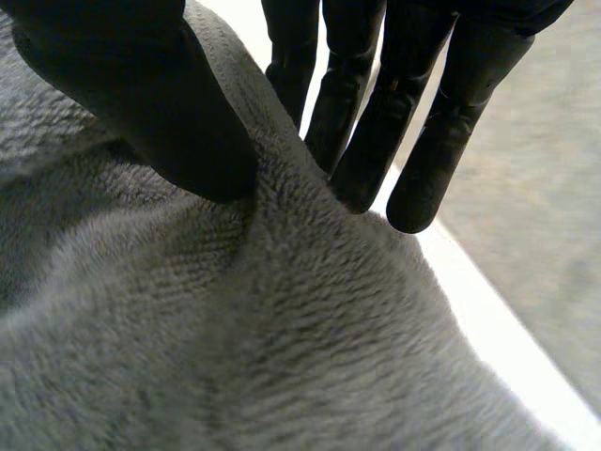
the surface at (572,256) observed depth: 51.6 cm
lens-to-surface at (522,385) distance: 45.7 cm
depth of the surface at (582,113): 52.8 cm
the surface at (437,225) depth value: 67.3 cm
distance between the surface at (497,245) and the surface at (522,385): 22.6 cm
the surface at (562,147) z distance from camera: 54.2 cm
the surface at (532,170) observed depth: 57.2 cm
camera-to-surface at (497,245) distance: 60.3 cm
